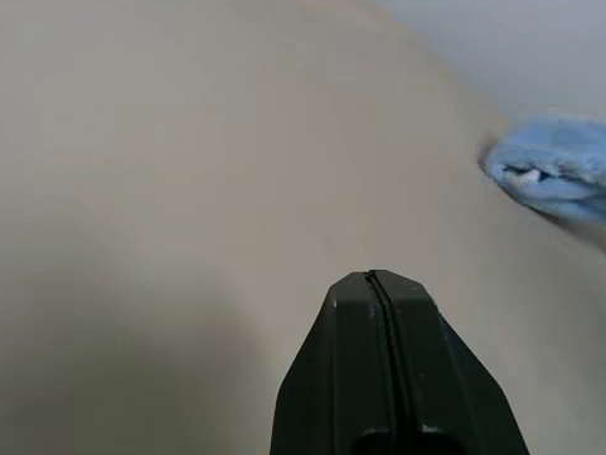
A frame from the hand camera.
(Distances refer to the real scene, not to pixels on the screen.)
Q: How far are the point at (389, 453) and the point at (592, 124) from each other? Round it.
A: 19 inches
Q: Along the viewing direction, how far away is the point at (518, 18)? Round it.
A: 33 inches
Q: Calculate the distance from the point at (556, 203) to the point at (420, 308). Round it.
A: 17 inches
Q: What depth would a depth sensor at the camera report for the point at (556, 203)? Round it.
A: 17 inches
